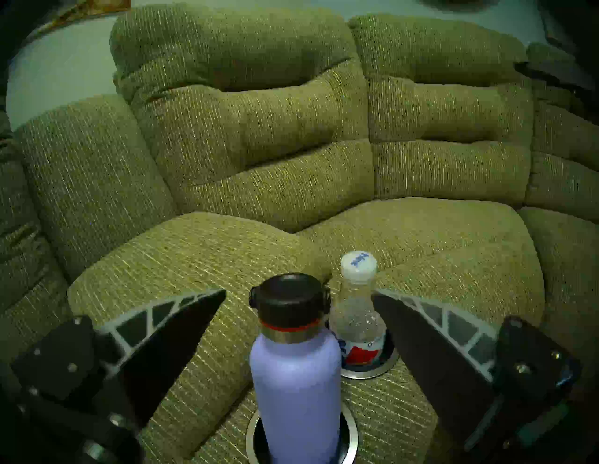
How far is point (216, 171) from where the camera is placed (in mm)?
530

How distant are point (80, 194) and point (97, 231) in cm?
8.6

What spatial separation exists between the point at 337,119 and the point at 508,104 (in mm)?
642

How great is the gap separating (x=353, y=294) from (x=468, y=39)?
3.237 ft

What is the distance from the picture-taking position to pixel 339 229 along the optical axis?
606 millimetres

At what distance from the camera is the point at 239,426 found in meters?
0.203

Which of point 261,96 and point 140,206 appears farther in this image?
point 261,96

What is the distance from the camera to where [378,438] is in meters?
0.180

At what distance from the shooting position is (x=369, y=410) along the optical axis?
0.205 meters

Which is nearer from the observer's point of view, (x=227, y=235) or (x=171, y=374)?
(x=171, y=374)

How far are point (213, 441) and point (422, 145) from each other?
0.907 m

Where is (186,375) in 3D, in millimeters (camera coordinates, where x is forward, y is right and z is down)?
(188, -103, 130)

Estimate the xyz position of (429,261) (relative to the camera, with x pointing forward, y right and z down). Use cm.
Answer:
(45.5, 27.4, 5.9)

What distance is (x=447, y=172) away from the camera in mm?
725

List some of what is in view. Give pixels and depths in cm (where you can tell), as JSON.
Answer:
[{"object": "flask", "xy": [297, 382], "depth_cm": 12.7}, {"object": "clear bottle", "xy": [356, 318]}]

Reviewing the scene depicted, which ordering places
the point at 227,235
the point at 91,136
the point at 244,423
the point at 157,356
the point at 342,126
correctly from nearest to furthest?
the point at 157,356
the point at 244,423
the point at 227,235
the point at 91,136
the point at 342,126

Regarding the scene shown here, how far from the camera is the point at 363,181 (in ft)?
2.457

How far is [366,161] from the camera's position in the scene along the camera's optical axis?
741mm
